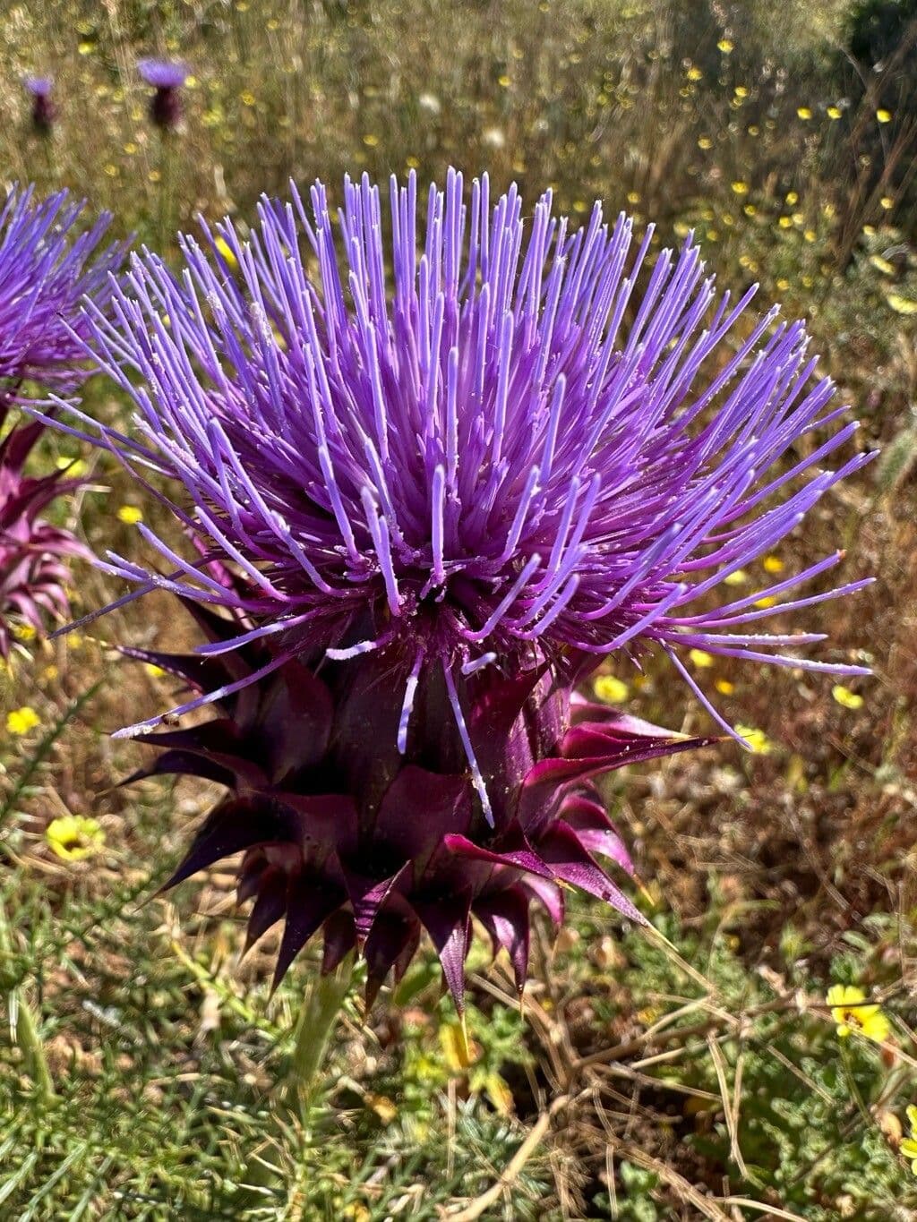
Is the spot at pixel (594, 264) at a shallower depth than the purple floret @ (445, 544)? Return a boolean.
false
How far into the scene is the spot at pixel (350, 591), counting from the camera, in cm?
Its depth is about 13.2 centimetres.
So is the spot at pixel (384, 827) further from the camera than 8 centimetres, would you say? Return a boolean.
true
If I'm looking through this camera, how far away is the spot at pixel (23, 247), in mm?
Somewhere near 190 millimetres.
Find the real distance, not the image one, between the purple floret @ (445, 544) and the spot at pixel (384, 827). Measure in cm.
Best guess: 3.0 centimetres.
